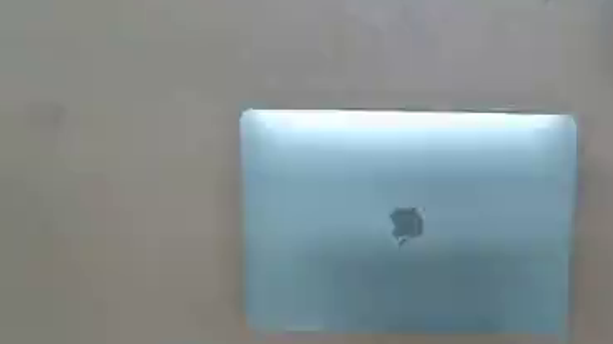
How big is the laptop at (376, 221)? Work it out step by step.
True span ≈ 30.3 cm
Opposite edges: (245, 220), (572, 224)
Span in the image = √((572 − 245)² + (224 − 220)²) = 327 px
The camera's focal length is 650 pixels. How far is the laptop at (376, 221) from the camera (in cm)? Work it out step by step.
Depth = focal length × true span ÷ span in the image = 650 × 30.3 ÷ 327 = 60.2 cm
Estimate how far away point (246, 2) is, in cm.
57.3
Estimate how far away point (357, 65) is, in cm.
58.0
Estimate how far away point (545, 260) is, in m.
0.598
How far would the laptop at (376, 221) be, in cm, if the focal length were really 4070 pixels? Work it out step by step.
Depth = focal length × true span ÷ span in the image = 4070 × 30.3 ÷ 327 = 377.1 cm
